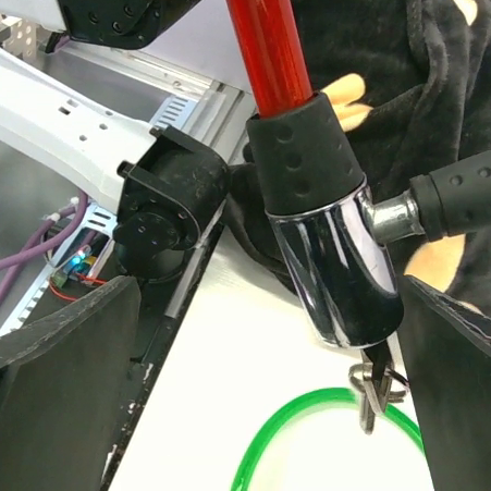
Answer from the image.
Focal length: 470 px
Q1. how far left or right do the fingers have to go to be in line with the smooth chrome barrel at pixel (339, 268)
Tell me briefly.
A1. Estimate: 0.017 metres right.

